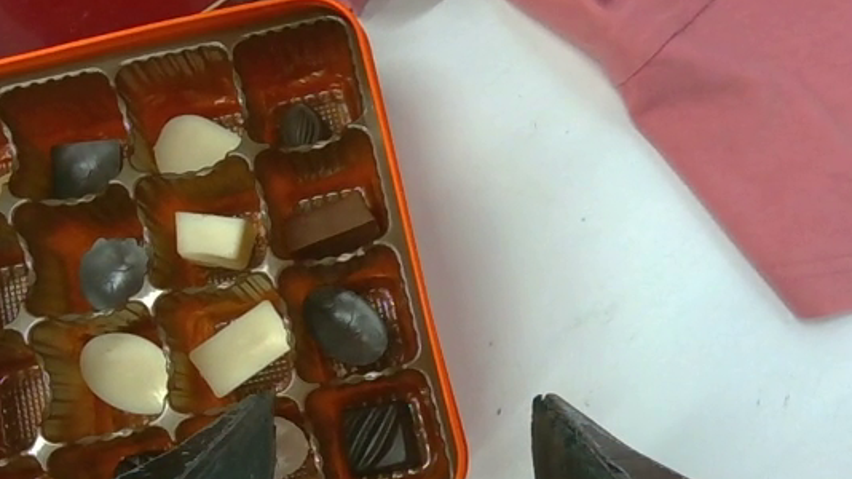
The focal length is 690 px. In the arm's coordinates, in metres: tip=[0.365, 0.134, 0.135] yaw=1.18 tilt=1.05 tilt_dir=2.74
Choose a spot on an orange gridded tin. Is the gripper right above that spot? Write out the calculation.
Orange gridded tin: pixel (0, 438)
Where the gripper would land: (399, 423)
Error right in the image ~ -0.154 m
Error up in the image ~ -0.005 m
Image right, in the arm's axes = (cos(yaw), sin(yaw)) = (cos(1.18), sin(1.18)) = (0.381, 0.925)
Image up, in the arm's axes = (-sin(yaw), cos(yaw)) = (-0.925, 0.381)
Move = error right * image right + error up * image up = -0.154 * (0.381, 0.925) + (-0.005) * (-0.925, 0.381) = (-0.054, -0.144) m
New position = tip + move = (0.365, 0.134) + (-0.054, -0.144) = (0.311, -0.010) m
Length of the move = sqrt((-0.054)**2 + (-0.144)**2) = 0.154 m
Lined up (within 0.02 m)? 0.154 >= 0.02, so no
